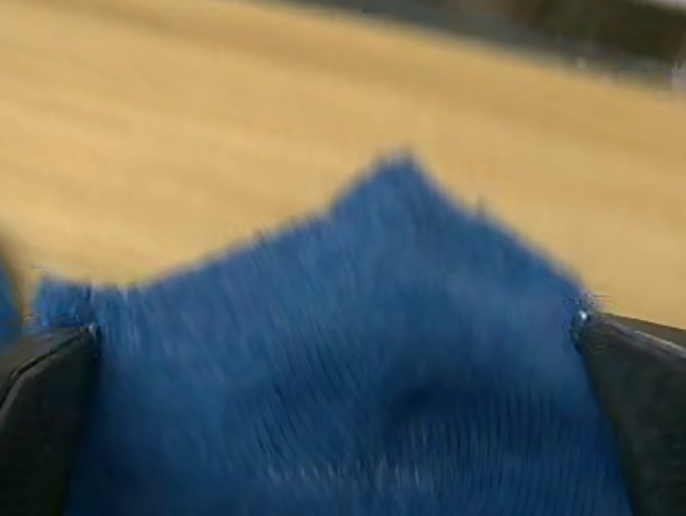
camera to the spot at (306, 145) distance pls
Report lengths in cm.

Approx. 12.6 cm.

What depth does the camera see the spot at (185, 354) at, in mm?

Approx. 98 mm.

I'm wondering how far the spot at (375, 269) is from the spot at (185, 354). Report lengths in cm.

Approx. 3.0 cm.

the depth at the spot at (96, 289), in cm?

Approx. 10.5 cm.

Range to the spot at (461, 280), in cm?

Approx. 10.5 cm.

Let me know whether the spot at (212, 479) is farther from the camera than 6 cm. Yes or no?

Yes.

